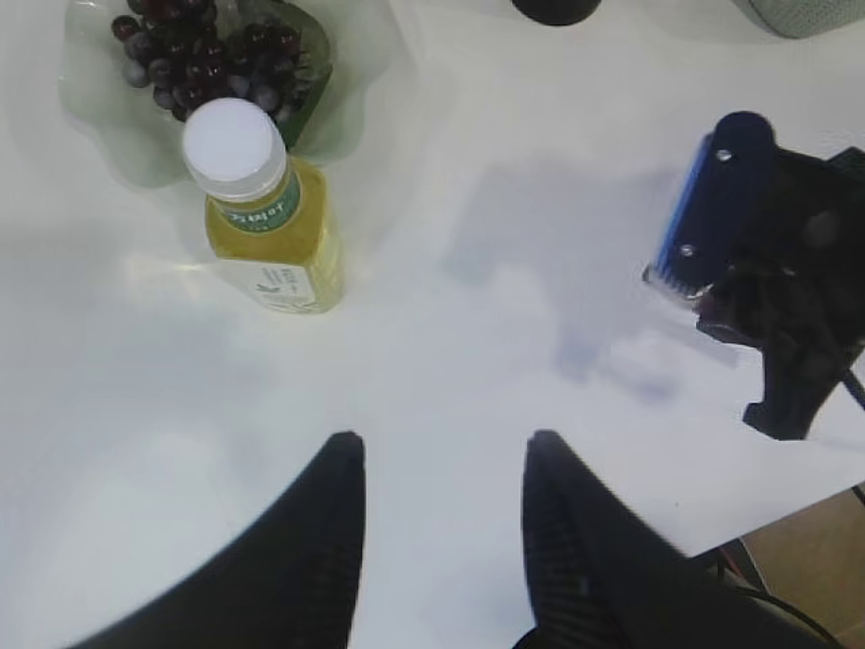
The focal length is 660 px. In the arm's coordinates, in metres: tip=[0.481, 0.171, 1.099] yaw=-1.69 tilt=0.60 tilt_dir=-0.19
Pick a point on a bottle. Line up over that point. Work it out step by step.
Bottle: at (264, 217)
Spot straight below the gripper: (414, 460)
Offset right in the picture ≈ -0.075 m
Offset up in the picture ≈ 0.112 m
Picture right, in the arm's axes = (cos(yaw), sin(yaw)) = (cos(-1.69), sin(-1.69)) = (-0.119, -0.993)
Picture up, in the arm's axes = (-sin(yaw), cos(yaw)) = (0.993, -0.119)
Move = offset right × picture right + offset up × picture up = -0.075 × (-0.119, -0.993) + 0.112 × (0.993, -0.119) = (0.120, 0.061) m
Goal = tip + move = (0.481, 0.171) + (0.120, 0.061) = (0.601, 0.232) m
Length of the move = √(0.120² + 0.061²) = 0.135 m
Lined up already (within 0.02 m)? 0.135 ≥ 0.02, so no
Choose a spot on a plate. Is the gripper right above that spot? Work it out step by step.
Plate: at (358, 102)
Spot straight below the gripper: (414, 460)
Offset right in the picture ≈ -0.043 m
Offset up in the picture ≈ 0.241 m
Picture right, in the arm's axes = (cos(yaw), sin(yaw)) = (cos(-1.69), sin(-1.69)) = (-0.119, -0.993)
Picture up, in the arm's axes = (-sin(yaw), cos(yaw)) = (0.993, -0.119)
Move = offset right × picture right + offset up × picture up = -0.043 × (-0.119, -0.993) + 0.241 × (0.993, -0.119) = (0.244, 0.014) m
Goal = tip + move = (0.481, 0.171) + (0.244, 0.014) = (0.725, 0.185) m
Length of the move = √(0.244² + 0.014²) = 0.244 m
Lined up (within 0.02 m)? 0.244 ≥ 0.02, so no
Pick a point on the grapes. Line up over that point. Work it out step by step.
Grapes: at (203, 54)
Spot straight below the gripper: (414, 460)
Offset right in the picture ≈ -0.147 m
Offset up in the picture ≈ 0.265 m
Picture right, in the arm's axes = (cos(yaw), sin(yaw)) = (cos(-1.69), sin(-1.69)) = (-0.119, -0.993)
Picture up, in the arm's axes = (-sin(yaw), cos(yaw)) = (0.993, -0.119)
Move = offset right × picture right + offset up × picture up = -0.147 × (-0.119, -0.993) + 0.265 × (0.993, -0.119) = (0.281, 0.114) m
Goal = tip + move = (0.481, 0.171) + (0.281, 0.114) = (0.762, 0.285) m
Length of the move = √(0.281² + 0.114²) = 0.303 m
Lined up already (within 0.02 m)? 0.303 ≥ 0.02, so no
